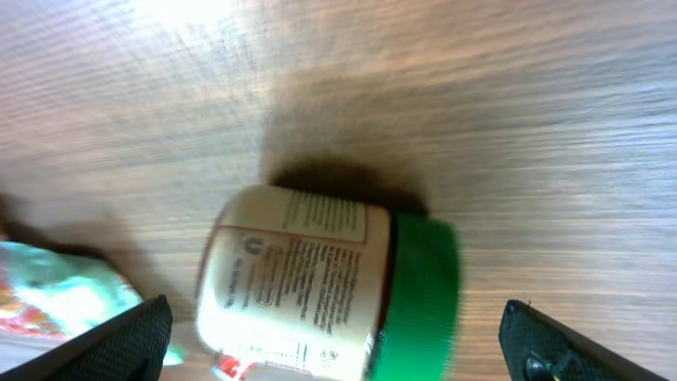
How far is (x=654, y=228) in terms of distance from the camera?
13.5 centimetres

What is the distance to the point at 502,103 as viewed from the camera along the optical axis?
11.3 cm

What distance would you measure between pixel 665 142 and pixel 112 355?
0.169m

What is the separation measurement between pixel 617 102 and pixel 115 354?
0.153m

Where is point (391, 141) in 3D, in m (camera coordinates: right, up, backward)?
(0.022, 0.018, -0.130)

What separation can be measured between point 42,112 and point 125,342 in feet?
0.445

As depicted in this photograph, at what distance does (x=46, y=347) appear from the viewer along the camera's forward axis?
0.390 metres

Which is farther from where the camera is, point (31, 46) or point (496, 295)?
point (496, 295)

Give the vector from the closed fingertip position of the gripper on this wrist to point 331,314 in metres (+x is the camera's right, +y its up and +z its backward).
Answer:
(-0.001, -0.005, -0.014)

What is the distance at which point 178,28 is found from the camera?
116mm

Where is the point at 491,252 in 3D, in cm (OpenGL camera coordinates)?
(7.3, -2.9, -16.0)

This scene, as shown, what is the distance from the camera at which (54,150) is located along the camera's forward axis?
0.170 m

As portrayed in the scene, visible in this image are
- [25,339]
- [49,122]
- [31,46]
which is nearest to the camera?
[31,46]

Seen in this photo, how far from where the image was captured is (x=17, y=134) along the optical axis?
0.546ft

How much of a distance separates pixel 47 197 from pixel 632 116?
0.910 feet

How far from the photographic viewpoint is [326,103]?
0.410 ft

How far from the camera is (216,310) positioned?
4.40 inches

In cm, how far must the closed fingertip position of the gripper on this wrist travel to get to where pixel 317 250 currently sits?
2.6

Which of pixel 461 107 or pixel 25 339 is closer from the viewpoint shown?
pixel 461 107

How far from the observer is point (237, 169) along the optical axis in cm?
15.4

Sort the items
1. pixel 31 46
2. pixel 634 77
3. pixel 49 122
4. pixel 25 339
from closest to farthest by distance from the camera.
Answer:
pixel 634 77 → pixel 31 46 → pixel 49 122 → pixel 25 339

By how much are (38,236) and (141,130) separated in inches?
5.85

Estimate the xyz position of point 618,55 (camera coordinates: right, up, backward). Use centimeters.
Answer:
(8.2, 3.9, -9.8)

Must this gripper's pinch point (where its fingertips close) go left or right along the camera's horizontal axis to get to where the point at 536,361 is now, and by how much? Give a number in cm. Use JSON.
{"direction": "right", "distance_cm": 4.7}

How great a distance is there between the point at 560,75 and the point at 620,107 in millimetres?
23

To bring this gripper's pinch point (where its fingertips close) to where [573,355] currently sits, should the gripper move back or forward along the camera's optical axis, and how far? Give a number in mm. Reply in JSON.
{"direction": "back", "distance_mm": 29}
